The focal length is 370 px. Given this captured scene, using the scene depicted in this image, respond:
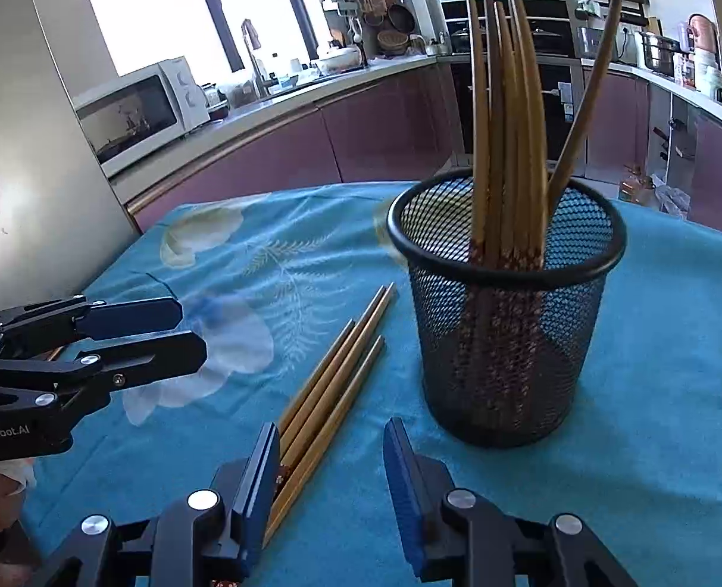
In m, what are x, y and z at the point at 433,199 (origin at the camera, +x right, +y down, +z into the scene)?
(0.031, -0.041, 0.152)

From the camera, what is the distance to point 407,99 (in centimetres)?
168.7

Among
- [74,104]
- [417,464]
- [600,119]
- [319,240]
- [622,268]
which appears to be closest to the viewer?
[417,464]

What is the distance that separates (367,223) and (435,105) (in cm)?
212.9

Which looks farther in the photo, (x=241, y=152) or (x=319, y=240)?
(x=241, y=152)

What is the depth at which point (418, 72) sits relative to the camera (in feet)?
5.902

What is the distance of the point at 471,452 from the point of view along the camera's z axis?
0.487 ft

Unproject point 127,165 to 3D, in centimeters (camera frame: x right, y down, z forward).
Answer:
(-57.4, -34.8, 75.0)

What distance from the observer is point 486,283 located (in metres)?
0.095

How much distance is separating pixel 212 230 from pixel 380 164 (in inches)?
47.04

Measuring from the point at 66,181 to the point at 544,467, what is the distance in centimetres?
64.3

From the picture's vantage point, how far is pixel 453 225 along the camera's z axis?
0.159 meters

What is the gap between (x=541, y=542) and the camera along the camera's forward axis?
0.202ft

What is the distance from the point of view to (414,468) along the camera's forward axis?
0.087m

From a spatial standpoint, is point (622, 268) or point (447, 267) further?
point (622, 268)

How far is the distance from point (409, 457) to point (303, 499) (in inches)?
3.19

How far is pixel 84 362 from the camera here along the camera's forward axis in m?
0.100

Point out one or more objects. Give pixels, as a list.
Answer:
- mesh cup (505,323)
